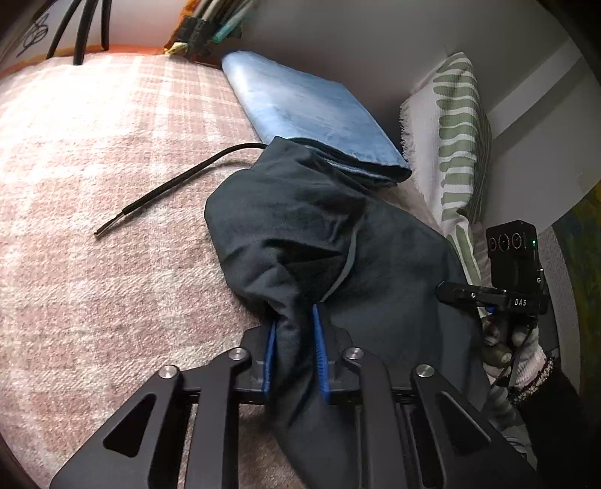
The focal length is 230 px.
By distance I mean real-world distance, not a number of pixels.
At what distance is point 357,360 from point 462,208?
21.22 inches

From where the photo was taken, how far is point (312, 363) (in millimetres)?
101

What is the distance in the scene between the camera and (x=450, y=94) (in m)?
0.392

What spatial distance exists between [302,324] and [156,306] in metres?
0.068

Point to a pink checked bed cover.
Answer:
(94, 188)

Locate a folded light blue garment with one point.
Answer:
(311, 113)

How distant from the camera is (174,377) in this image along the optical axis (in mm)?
60

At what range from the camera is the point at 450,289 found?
17.2 cm

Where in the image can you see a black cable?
[167,186]

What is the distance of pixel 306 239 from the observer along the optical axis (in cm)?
12.5

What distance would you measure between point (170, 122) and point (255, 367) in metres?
0.180

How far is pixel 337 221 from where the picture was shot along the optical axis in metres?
0.151

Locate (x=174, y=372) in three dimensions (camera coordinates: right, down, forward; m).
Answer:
(-0.041, 0.042, 0.063)

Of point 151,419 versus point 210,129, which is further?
point 210,129

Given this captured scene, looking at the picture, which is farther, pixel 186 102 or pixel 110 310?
pixel 186 102

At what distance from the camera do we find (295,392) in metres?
0.092

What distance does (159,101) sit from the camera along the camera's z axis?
0.146 m

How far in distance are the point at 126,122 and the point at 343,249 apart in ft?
0.610

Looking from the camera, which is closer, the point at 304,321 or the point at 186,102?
the point at 304,321

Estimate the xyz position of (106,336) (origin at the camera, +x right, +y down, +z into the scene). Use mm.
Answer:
(-79, 36, 67)
